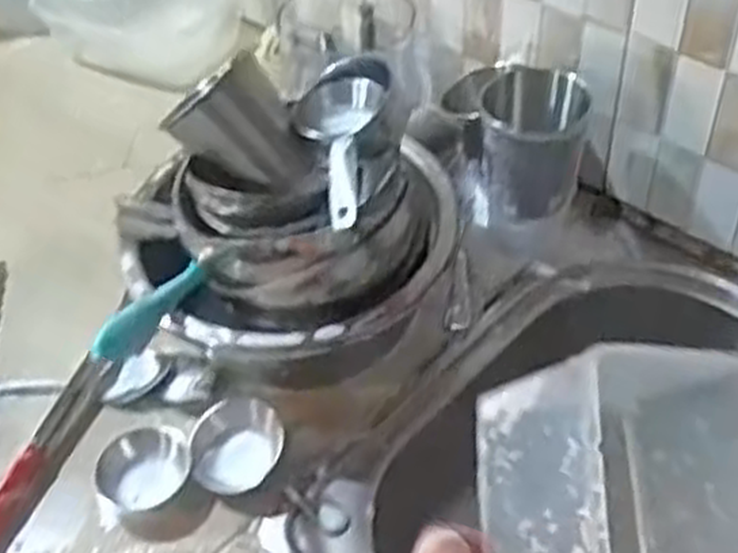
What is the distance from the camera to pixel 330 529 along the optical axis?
601mm

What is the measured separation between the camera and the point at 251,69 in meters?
0.60

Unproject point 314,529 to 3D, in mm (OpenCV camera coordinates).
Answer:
(-35, 162, 604)

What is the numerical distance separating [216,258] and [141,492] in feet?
0.53

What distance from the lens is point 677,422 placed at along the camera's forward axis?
52.5 cm

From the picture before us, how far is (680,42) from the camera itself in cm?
64.8

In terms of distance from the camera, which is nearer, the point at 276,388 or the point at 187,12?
the point at 276,388

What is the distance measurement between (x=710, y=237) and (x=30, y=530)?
52.3 centimetres

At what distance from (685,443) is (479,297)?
0.770ft

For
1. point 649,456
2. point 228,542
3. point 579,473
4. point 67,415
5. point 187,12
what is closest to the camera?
point 579,473

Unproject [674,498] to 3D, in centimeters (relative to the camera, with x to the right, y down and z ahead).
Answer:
(17.0, 12.3, 52.2)

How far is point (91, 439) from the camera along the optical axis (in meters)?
0.66

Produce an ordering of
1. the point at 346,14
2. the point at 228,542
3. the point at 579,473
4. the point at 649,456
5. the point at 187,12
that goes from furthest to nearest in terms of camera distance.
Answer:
the point at 187,12
the point at 346,14
the point at 228,542
the point at 649,456
the point at 579,473

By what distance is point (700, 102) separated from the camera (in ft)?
2.17

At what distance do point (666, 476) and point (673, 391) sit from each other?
48 millimetres

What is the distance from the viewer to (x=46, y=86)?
3.105ft

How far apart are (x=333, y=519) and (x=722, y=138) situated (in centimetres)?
37.6

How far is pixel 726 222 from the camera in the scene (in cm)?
68.9

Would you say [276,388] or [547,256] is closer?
[276,388]

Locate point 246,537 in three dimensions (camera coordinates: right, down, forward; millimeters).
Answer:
(-78, 166, 600)

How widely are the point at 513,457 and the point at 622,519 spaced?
4.27 inches

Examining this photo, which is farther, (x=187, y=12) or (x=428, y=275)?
(x=187, y=12)

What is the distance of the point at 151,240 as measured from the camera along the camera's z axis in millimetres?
666
